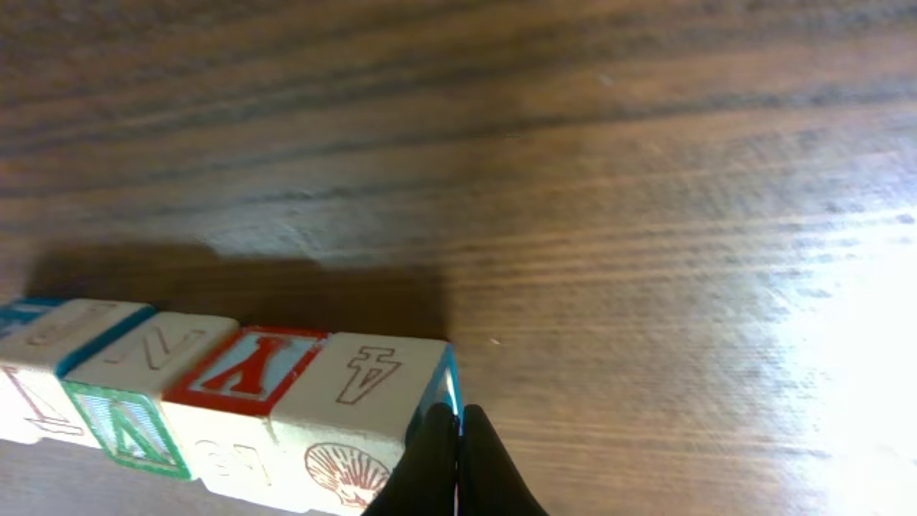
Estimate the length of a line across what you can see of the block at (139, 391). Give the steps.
Physical span ≈ 3.9 cm
Edges: (119, 462), (162, 313)
Span in pixels = √((162 - 119)² + (462 - 313)²) = 155 px
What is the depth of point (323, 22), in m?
0.084
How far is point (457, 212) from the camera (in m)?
0.094
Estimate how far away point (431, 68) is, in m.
0.082
